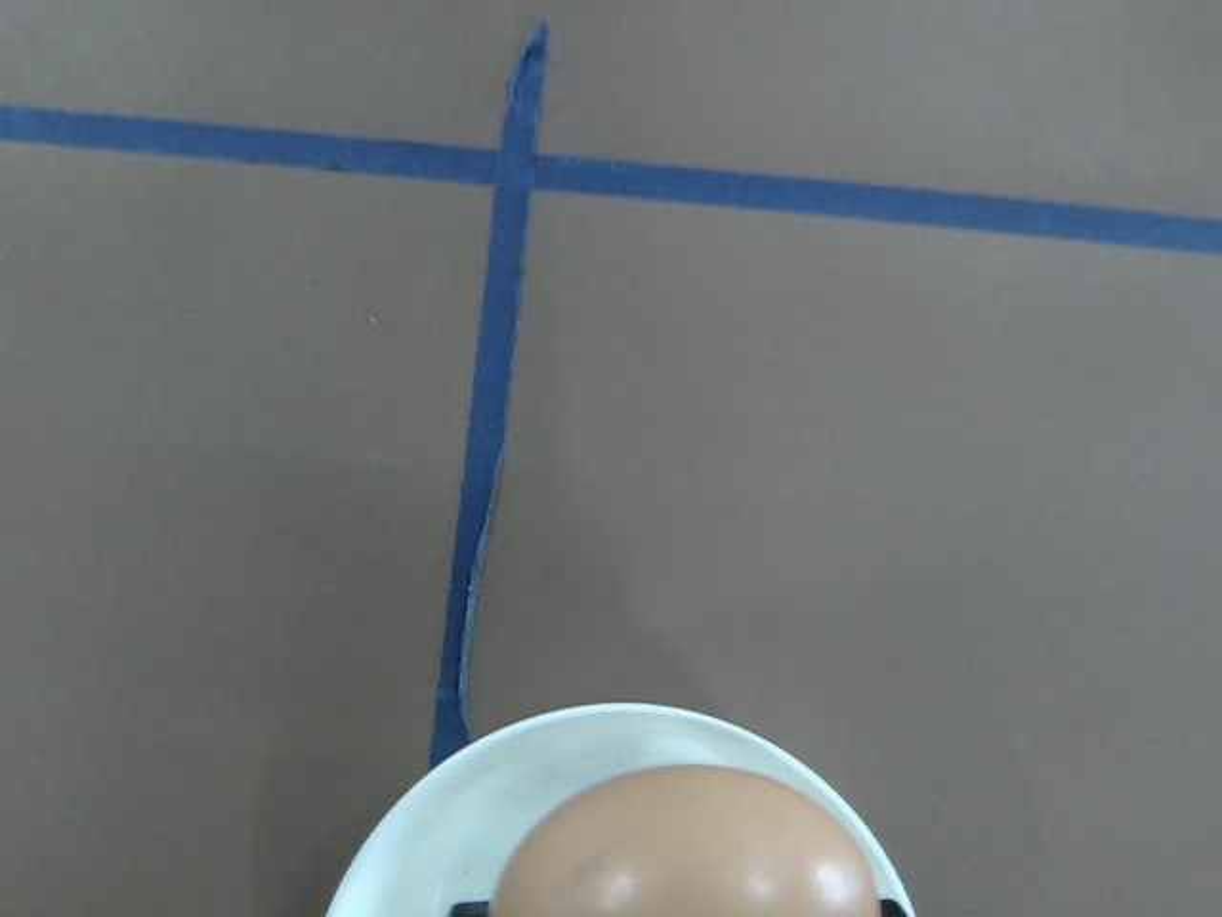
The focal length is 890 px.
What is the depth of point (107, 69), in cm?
23.9
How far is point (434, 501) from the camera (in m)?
0.228
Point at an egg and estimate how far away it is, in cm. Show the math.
Position in the image: (663, 841)
Edge pixels: (524, 841), (854, 841)
Apparent size = 854 − 524 = 330 px
Physical size ≈ 6.5 cm
Depth = focal length × physical size ÷ apparent size = 890 × 6.5 ÷ 330 = 17.5 cm
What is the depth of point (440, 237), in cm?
23.6
